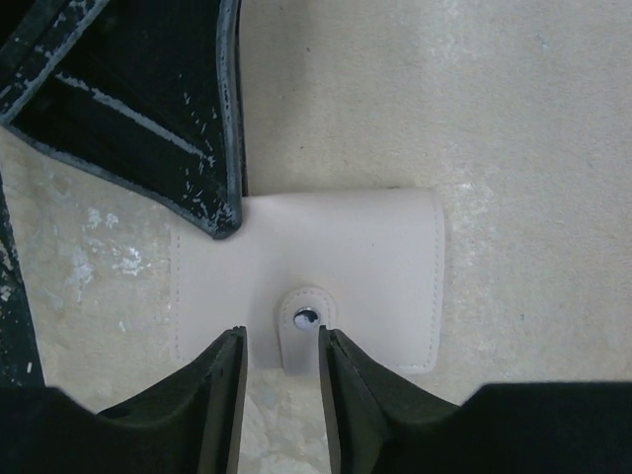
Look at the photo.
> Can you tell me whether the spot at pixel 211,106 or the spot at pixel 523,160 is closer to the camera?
spot at pixel 211,106
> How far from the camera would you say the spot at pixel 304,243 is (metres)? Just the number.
0.16
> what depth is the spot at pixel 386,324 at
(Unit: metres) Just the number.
0.17
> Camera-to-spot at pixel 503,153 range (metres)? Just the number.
0.19
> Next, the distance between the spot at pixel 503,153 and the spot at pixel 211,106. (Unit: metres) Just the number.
0.13
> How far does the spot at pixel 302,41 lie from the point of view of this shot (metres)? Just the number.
0.18
